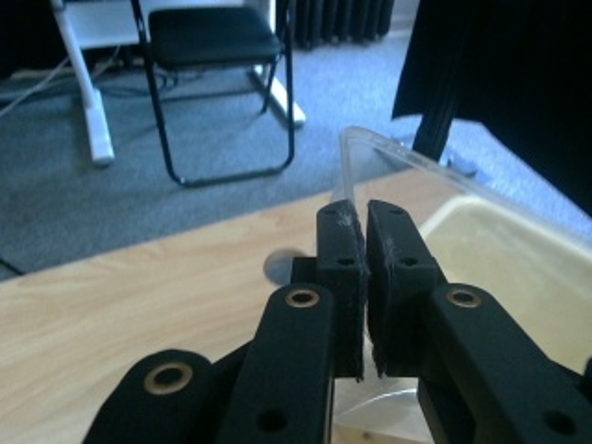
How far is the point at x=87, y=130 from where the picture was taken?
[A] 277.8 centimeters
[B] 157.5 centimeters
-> [B]
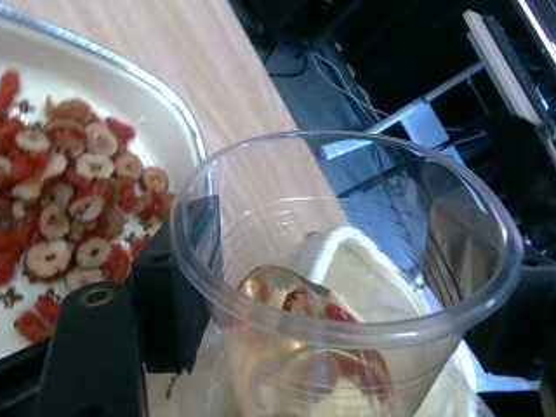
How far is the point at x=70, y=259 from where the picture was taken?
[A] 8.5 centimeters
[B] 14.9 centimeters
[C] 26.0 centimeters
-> [B]
